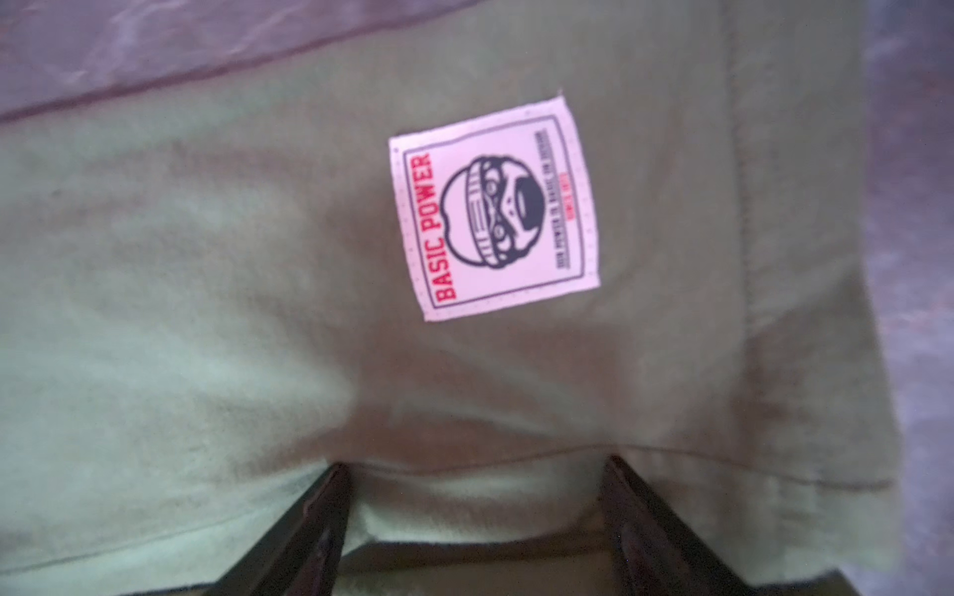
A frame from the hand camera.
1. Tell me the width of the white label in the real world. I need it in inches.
2.0 inches
